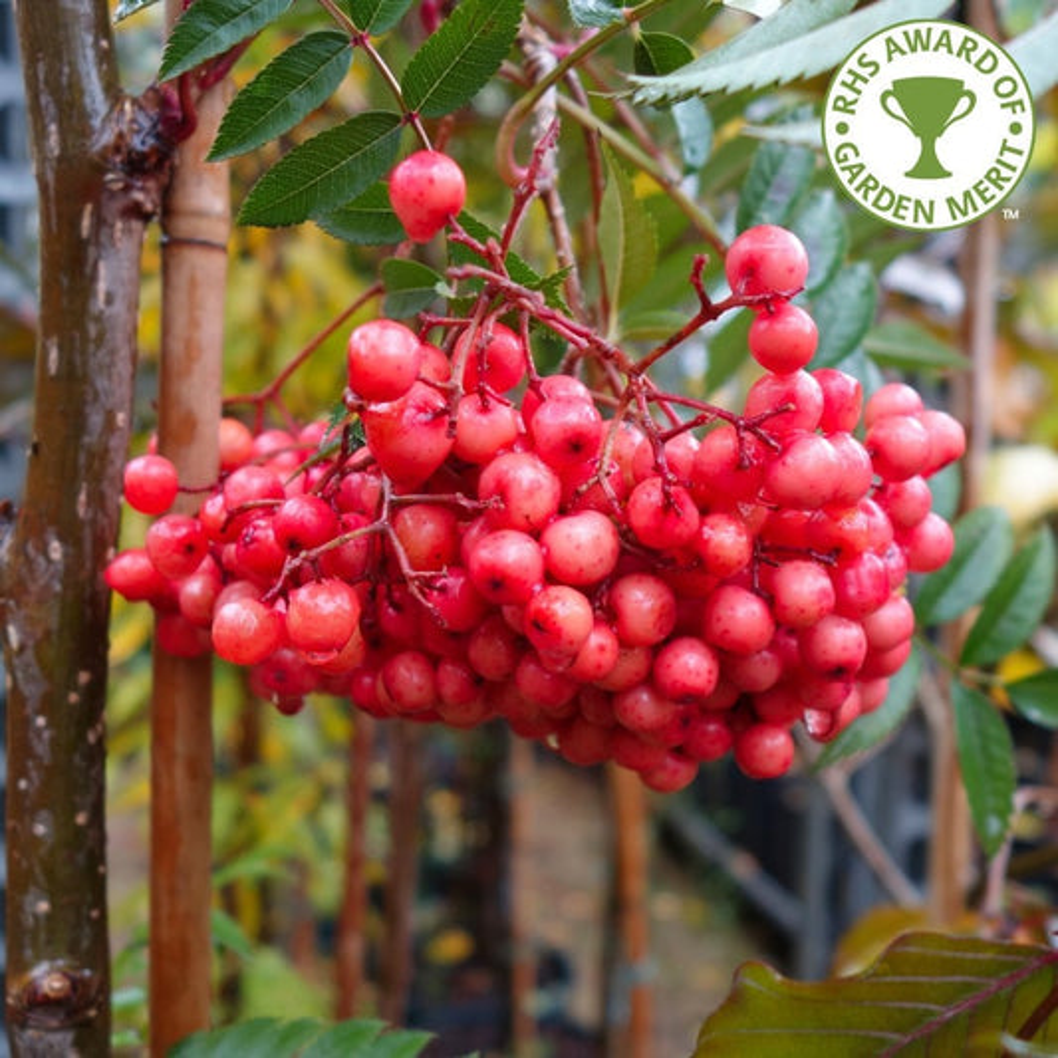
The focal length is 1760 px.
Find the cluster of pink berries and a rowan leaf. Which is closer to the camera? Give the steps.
Cluster of pink berries: at (566, 548), depth ≈ 23.8 cm
Rowan leaf: at (985, 763), depth ≈ 33.0 cm
Compare the depths: 23.8 < 33.0
Answer: cluster of pink berries
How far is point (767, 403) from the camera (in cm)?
24.8
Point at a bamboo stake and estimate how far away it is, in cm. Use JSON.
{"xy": [189, 675], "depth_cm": 29.3}
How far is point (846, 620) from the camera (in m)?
0.253
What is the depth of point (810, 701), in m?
0.261
